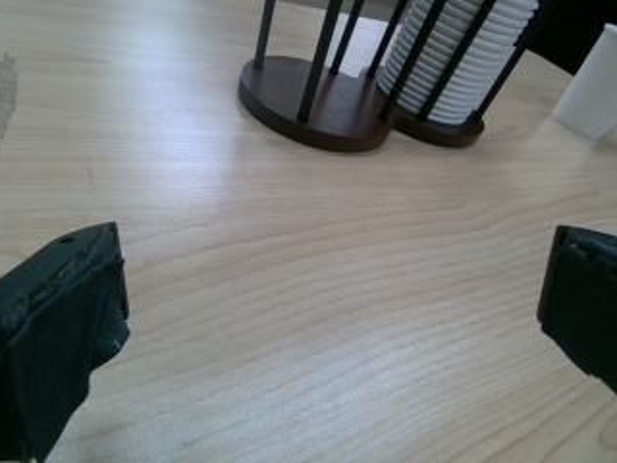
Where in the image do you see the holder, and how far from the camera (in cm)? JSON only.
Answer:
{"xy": [324, 103], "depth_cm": 27.5}

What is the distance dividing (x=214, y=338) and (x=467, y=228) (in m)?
0.162

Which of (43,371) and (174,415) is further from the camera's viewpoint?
(174,415)

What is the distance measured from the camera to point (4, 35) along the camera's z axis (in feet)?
0.770

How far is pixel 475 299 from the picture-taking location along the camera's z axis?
19.7cm

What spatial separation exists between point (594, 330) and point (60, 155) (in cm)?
19.7

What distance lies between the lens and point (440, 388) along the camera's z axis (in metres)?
0.154

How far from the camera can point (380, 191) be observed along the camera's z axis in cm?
24.0

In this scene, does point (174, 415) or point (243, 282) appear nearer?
point (174, 415)

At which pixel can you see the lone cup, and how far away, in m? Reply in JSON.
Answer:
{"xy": [612, 80], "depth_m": 0.410}

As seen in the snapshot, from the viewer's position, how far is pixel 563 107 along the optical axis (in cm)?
45.1

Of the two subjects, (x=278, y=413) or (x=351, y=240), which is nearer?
(x=278, y=413)

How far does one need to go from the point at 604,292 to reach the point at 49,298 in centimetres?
9.1

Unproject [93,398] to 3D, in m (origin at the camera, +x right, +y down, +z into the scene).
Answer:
(-0.060, 0.047, 0.113)

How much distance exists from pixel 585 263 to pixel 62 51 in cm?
28.2

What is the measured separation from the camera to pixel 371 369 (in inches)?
5.94

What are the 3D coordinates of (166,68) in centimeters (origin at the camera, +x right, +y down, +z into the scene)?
(-9.2, -10.6, 26.8)

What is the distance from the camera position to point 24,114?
190mm

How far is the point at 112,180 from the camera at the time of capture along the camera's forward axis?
7.02 inches
